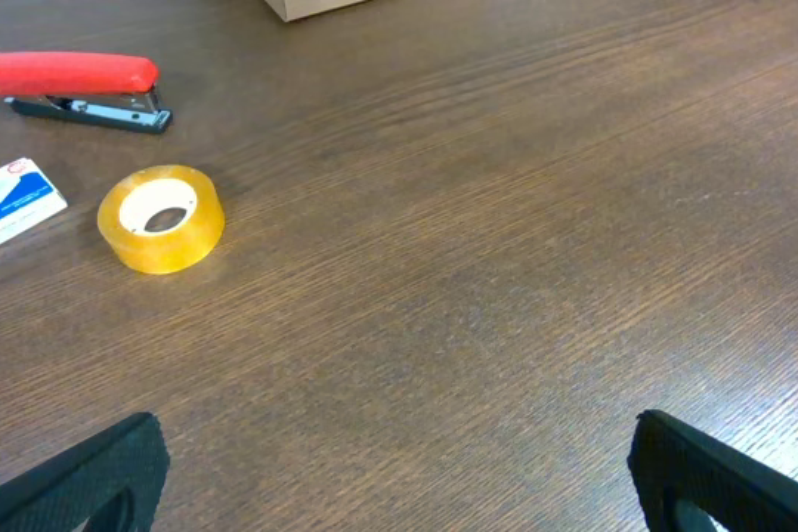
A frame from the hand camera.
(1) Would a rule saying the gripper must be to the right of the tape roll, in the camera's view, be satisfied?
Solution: yes
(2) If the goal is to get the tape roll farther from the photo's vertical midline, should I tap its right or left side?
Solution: right
